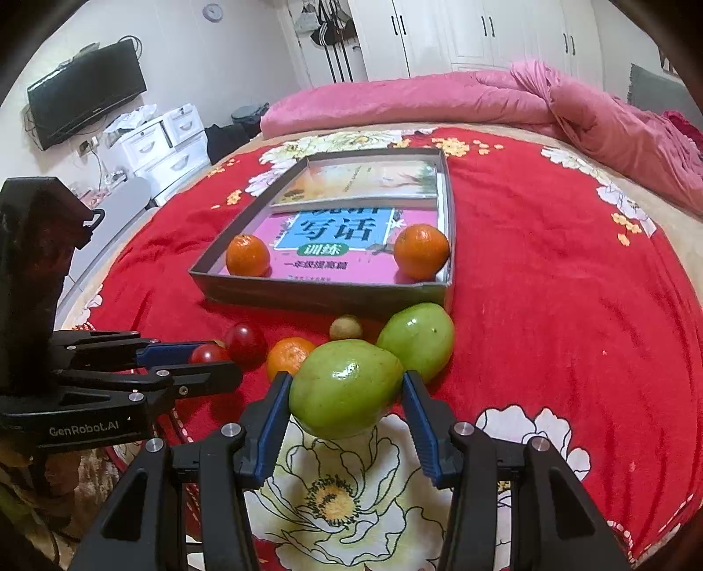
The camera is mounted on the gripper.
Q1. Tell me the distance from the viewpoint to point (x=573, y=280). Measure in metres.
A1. About 0.167m.

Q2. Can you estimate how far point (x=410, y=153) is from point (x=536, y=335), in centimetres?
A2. About 32.6cm.

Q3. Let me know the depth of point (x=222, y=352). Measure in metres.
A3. About 0.151m.

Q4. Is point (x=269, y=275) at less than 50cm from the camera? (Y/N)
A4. Y.

